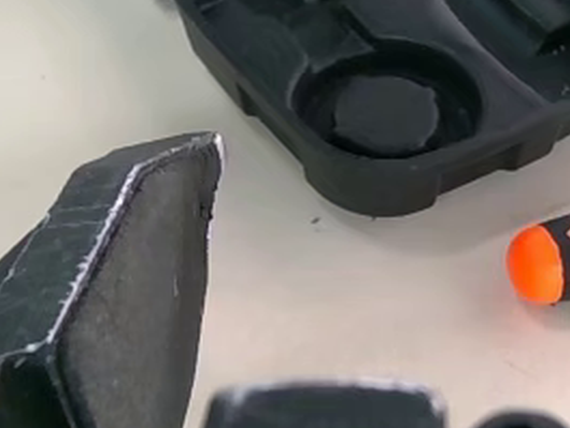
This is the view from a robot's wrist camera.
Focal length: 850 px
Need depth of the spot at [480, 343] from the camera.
9.0 in
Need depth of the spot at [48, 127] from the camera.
11.2 in
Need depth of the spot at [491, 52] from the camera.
11.1 in
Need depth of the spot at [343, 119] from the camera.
10.0 in
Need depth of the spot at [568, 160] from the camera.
10.4 in
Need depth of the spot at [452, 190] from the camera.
10.2 in
